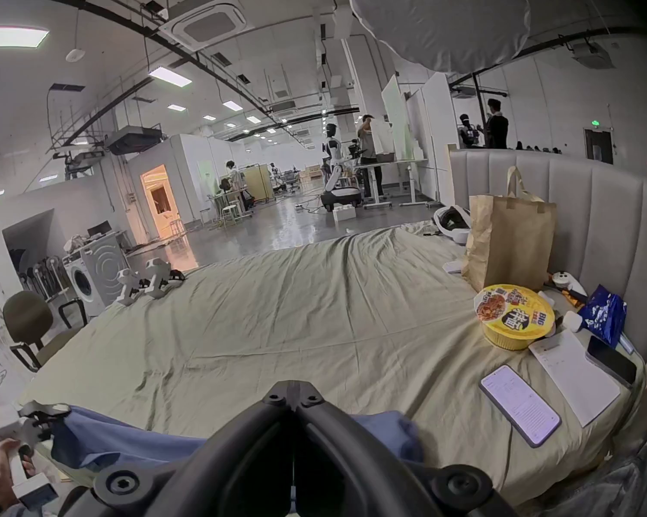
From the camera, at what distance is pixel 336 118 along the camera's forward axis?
6.912 m

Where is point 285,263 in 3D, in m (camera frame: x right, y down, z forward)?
(-0.163, 0.021, 1.037)

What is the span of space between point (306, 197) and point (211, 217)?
2.996m

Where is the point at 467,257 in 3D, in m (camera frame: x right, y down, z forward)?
(0.392, -0.010, 0.604)

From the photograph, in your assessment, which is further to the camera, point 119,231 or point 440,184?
point 119,231

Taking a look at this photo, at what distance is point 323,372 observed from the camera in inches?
17.36

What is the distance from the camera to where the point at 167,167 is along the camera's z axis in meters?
6.336

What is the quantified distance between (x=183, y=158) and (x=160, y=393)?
7.766 metres

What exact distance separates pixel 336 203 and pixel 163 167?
19.485 ft

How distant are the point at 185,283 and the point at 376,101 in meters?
6.172

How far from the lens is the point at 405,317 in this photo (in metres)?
0.556

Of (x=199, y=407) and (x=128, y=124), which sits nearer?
(x=199, y=407)

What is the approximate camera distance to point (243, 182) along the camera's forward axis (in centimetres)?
659.9

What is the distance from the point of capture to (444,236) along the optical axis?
98.0 cm

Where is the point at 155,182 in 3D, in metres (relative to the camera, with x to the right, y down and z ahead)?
(-5.329, -2.629, 6.509)

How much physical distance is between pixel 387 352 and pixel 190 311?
68.4 centimetres

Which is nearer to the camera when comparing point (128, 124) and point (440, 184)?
point (440, 184)

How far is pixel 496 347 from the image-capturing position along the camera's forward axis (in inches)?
15.84

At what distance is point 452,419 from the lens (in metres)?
0.293

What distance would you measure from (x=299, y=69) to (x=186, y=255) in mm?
6902

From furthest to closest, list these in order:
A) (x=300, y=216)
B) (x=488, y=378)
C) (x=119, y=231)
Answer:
(x=119, y=231)
(x=300, y=216)
(x=488, y=378)

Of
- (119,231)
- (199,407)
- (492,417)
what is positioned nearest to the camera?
(492,417)

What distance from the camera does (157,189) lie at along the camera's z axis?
6.601 m
